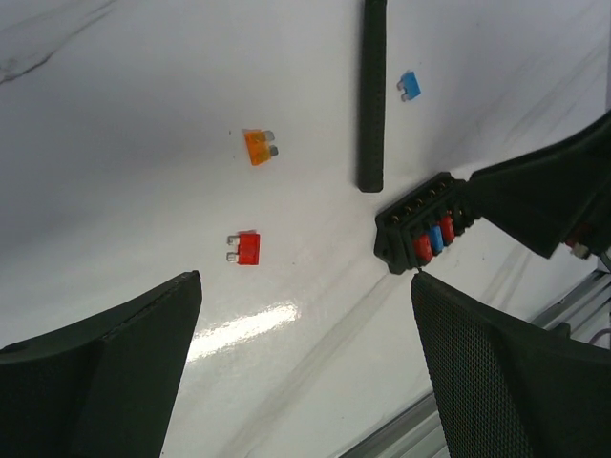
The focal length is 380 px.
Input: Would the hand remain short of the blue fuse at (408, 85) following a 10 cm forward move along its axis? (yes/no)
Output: Yes
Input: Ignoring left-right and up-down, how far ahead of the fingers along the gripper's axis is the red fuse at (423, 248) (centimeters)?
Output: ~9.0 cm
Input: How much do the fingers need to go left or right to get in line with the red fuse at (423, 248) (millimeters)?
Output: 96 mm to the right
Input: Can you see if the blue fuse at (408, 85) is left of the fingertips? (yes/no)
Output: No
